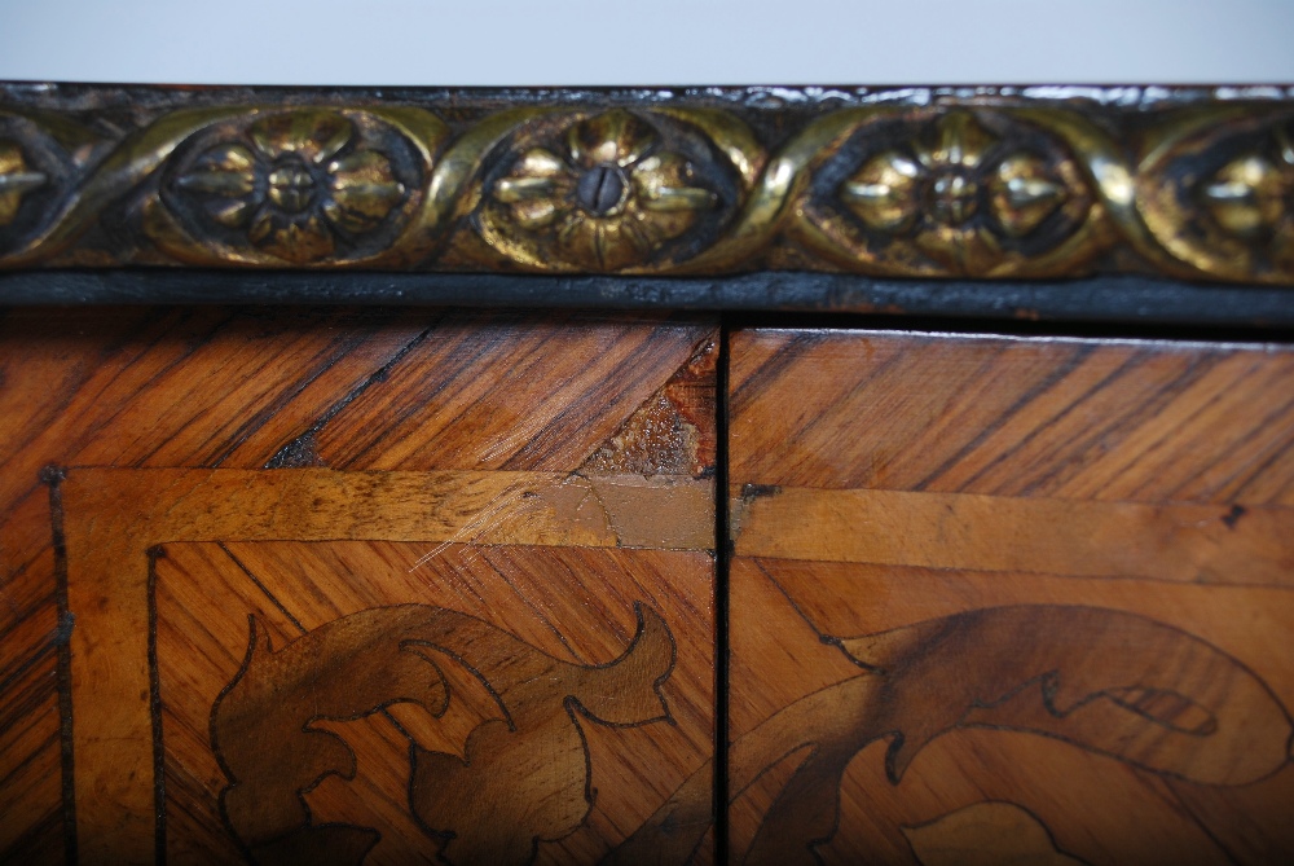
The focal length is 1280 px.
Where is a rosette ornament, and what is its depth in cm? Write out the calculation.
Location: (962, 194)
Edges: (837, 192), (1083, 197)
Apparent size = √((1083 − 837)² + (197 − 192)²) = 246 px
Real size ≈ 2.6 cm
Distance from the camera = focal length × real size ÷ apparent size = 1280 × 2.6 ÷ 246 = 13.5 cm
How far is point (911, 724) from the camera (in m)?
0.161
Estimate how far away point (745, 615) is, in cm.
16.3
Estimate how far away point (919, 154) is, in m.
0.136
